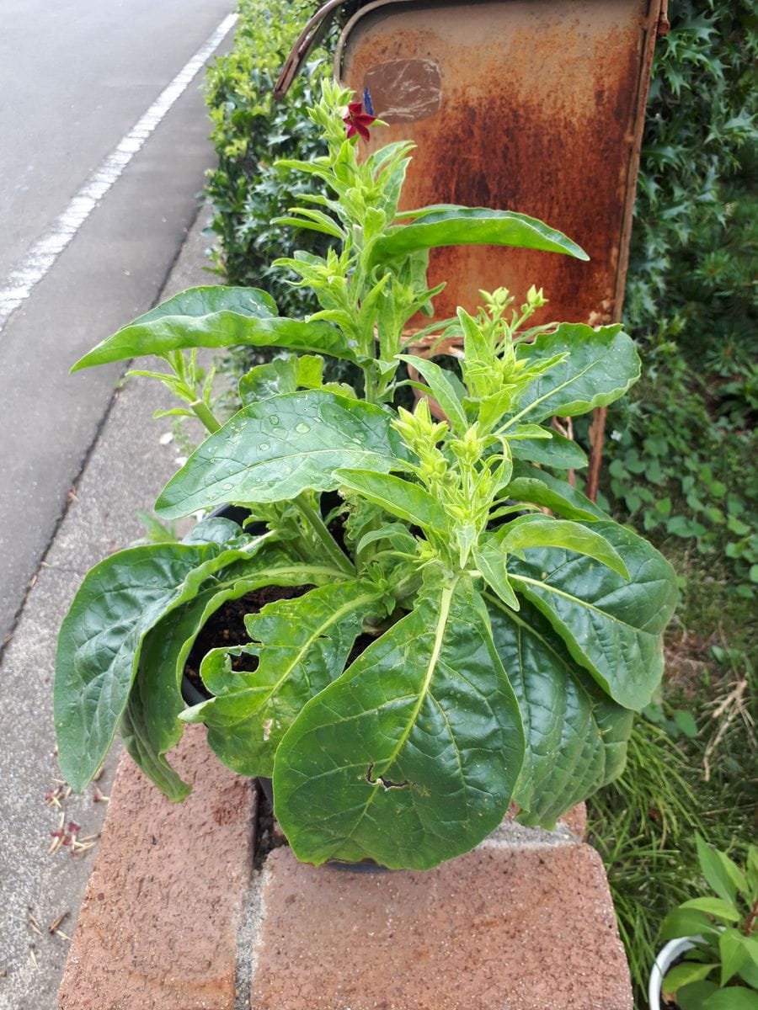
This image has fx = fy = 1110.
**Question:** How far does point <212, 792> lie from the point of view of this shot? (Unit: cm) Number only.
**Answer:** 77.5

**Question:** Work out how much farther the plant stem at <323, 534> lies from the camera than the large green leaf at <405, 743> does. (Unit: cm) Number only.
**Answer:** 11.6

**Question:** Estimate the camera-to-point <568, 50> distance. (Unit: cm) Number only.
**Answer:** 89.7

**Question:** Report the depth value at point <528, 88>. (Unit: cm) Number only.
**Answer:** 92.3

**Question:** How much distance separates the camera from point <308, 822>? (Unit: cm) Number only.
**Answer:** 57.3

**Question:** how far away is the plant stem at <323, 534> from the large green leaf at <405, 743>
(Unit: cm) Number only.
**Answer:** 16.2

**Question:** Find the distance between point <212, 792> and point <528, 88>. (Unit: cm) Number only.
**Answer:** 61.7

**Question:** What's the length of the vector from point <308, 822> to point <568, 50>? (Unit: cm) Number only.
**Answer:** 65.2

